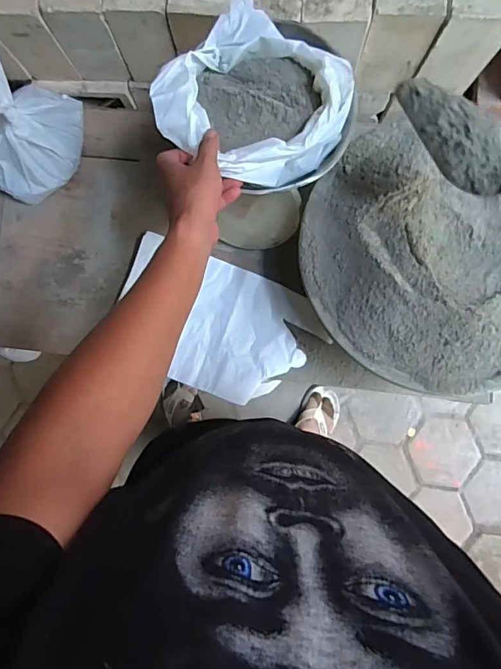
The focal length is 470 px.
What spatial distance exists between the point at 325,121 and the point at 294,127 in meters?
0.050

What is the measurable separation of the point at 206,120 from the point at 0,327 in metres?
0.608

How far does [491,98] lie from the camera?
0.891 meters

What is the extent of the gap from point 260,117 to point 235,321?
400mm

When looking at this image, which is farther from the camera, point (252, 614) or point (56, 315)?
point (56, 315)

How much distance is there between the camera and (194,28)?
2.356 ft

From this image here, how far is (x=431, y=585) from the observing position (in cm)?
27.6

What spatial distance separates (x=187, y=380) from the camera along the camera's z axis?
0.878m

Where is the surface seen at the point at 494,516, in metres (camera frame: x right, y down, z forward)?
(0.742, 0.554, 1.539)

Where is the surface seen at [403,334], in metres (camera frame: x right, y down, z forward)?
(0.215, -0.002, 0.689)

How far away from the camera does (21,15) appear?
703mm

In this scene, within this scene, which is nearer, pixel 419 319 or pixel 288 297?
pixel 419 319

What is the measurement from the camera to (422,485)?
1517mm

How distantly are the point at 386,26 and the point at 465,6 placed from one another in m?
0.108

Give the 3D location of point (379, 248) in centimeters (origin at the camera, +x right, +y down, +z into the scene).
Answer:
(18.7, -12.8, 69.7)

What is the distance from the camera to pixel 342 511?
323mm

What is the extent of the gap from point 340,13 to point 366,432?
3.720 feet

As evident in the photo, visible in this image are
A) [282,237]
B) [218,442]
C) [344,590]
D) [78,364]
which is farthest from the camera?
[282,237]

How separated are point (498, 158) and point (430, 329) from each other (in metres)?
0.247

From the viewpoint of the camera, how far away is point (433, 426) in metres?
1.508

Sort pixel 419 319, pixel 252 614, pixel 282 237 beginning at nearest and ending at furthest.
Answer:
pixel 252 614, pixel 419 319, pixel 282 237

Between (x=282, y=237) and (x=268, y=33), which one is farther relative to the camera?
(x=282, y=237)

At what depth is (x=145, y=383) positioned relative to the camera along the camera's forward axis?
39.3cm
